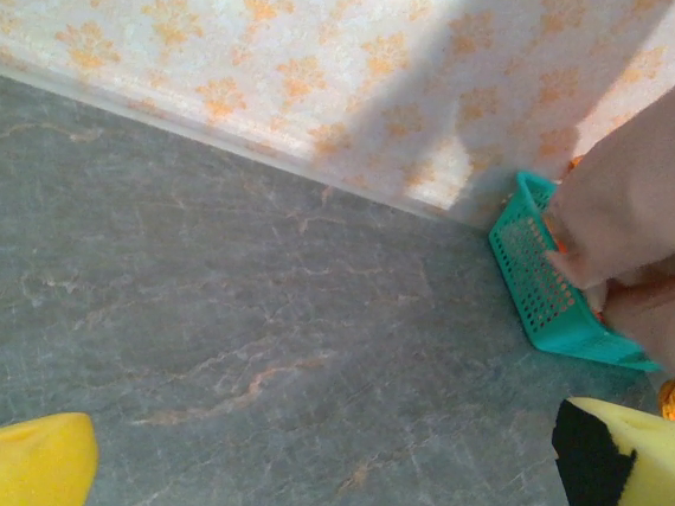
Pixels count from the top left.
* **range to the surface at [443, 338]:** 54 centimetres
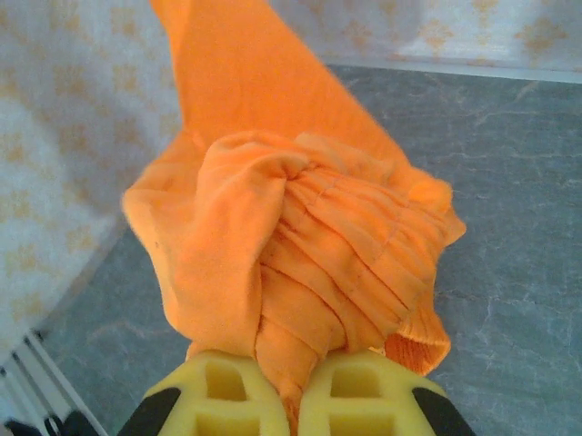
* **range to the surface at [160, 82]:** 70 centimetres
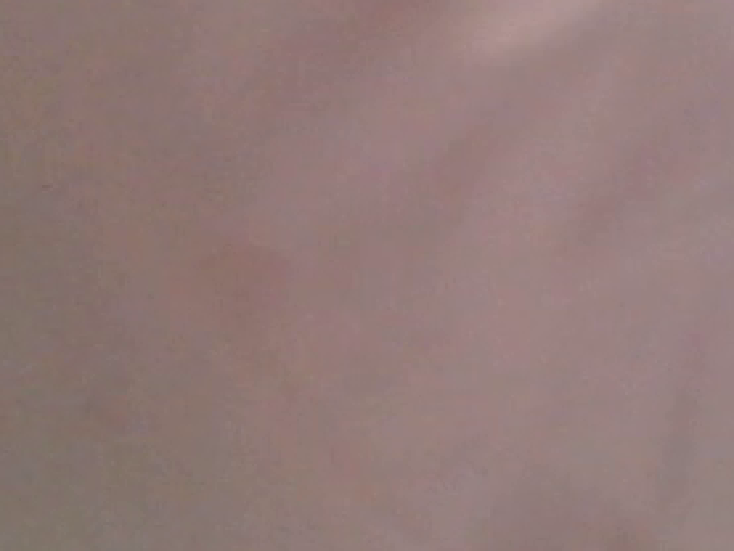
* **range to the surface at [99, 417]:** 19 centimetres
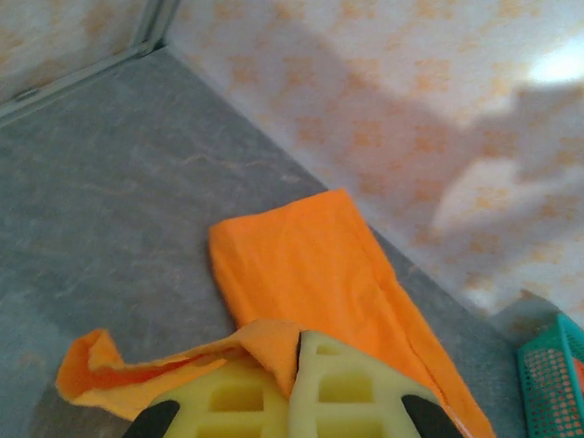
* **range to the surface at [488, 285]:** 69 centimetres
